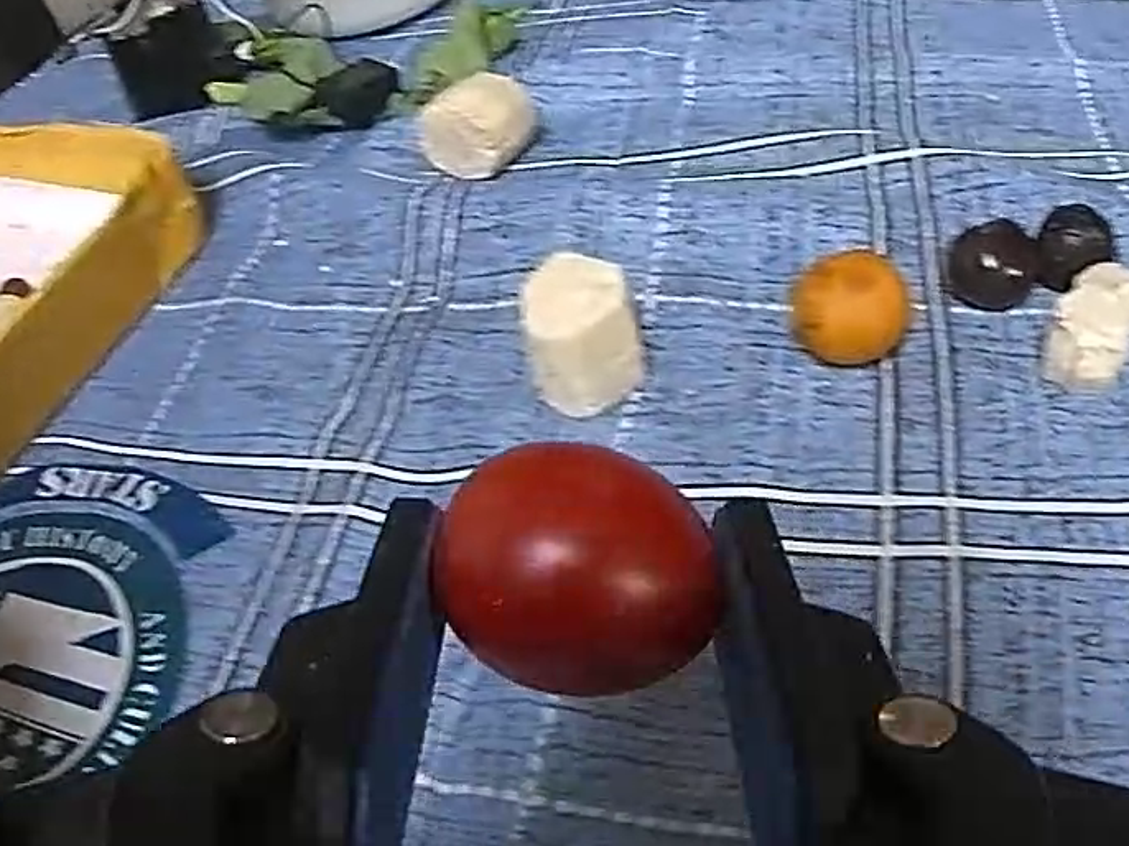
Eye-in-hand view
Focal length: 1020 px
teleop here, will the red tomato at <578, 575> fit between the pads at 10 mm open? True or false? False
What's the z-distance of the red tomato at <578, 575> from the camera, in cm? About 10.0 cm
